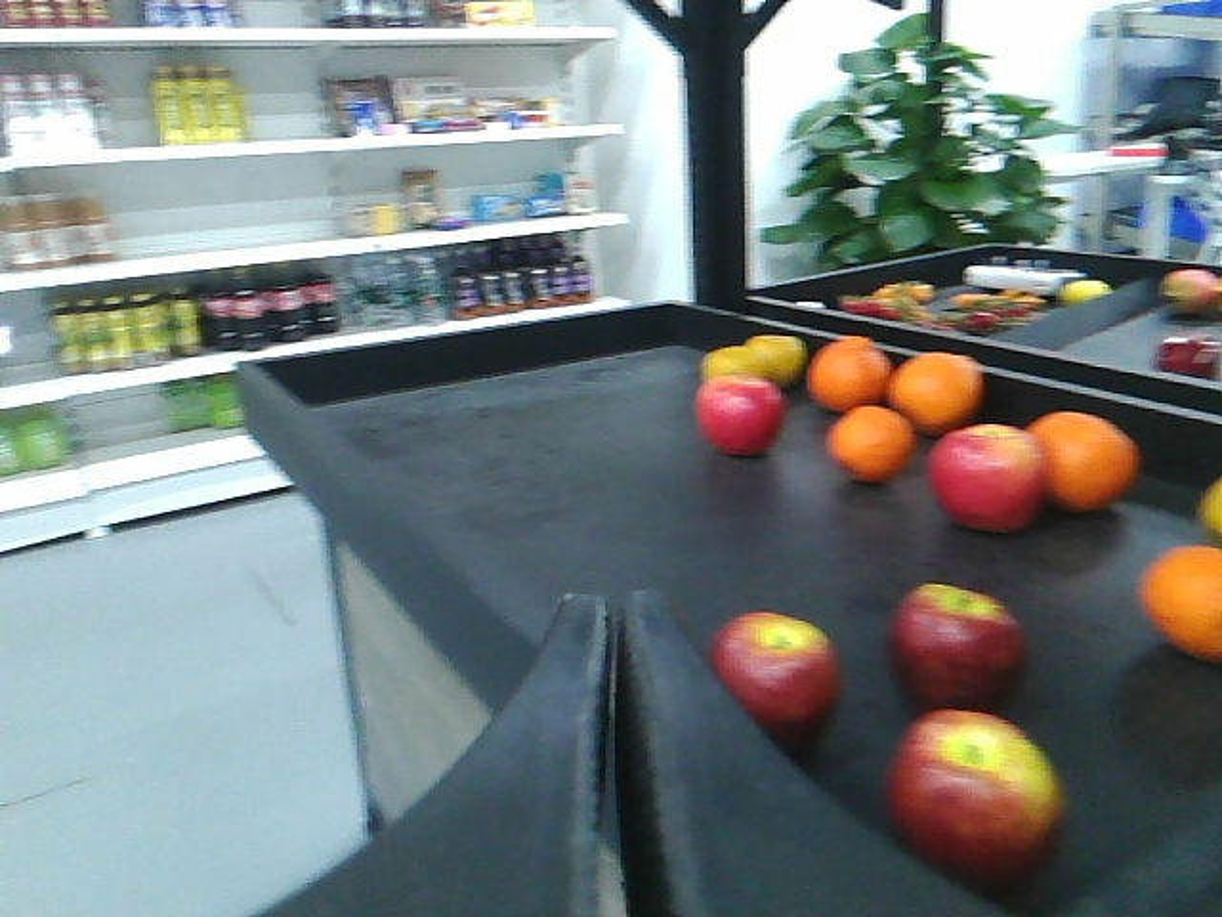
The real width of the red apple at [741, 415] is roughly 9.4cm.
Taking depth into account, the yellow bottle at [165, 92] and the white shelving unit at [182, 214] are 39.4cm apart.
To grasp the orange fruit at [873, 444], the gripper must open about 7.5cm.
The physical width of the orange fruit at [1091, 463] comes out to 8.0cm.
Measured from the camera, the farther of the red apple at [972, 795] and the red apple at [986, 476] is the red apple at [986, 476].
